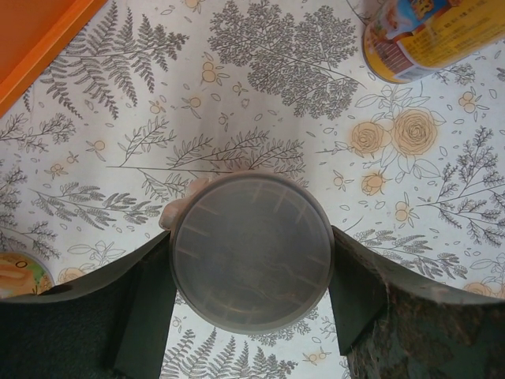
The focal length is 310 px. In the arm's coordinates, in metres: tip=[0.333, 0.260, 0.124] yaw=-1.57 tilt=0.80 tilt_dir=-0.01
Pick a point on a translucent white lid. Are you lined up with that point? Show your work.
Translucent white lid: at (251, 241)
Spot straight below the gripper: (253, 231)
Gap right in the image ~ -0.001 m
Gap up in the image ~ 0.002 m
Image right, in the arm's axes = (cos(yaw), sin(yaw)) = (cos(-1.57), sin(-1.57)) = (0.001, -1.000)
Image up, in the arm's axes = (-sin(yaw), cos(yaw)) = (1.000, 0.001)
Move = gap right * image right + gap up * image up = -0.001 * (0.001, -1.000) + 0.002 * (1.000, 0.001) = (0.002, 0.001) m
New position = tip + move = (0.333, 0.260) + (0.002, 0.001) = (0.335, 0.261) m
Distance to move = sqrt(0.002**2 + 0.001**2) = 0.002 m
Lined up (within 0.02 m)? 0.002 < 0.02, so yes
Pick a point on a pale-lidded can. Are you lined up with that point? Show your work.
Pale-lidded can: at (414, 39)
Spot straight below the gripper: (253, 231)
Gap right in the image ~ 0.102 m
Gap up in the image ~ 0.111 m
Image right, in the arm's axes = (cos(yaw), sin(yaw)) = (cos(-1.57), sin(-1.57)) = (0.001, -1.000)
Image up, in the arm's axes = (-sin(yaw), cos(yaw)) = (1.000, 0.001)
Move = gap right * image right + gap up * image up = 0.102 * (0.001, -1.000) + 0.111 * (1.000, 0.001) = (0.111, -0.102) m
New position = tip + move = (0.333, 0.260) + (0.111, -0.102) = (0.444, 0.158) m
Distance to move = sqrt(0.111**2 + (-0.102)**2) = 0.151 m
Lined up (within 0.02 m)? 0.151 >= 0.02, so no
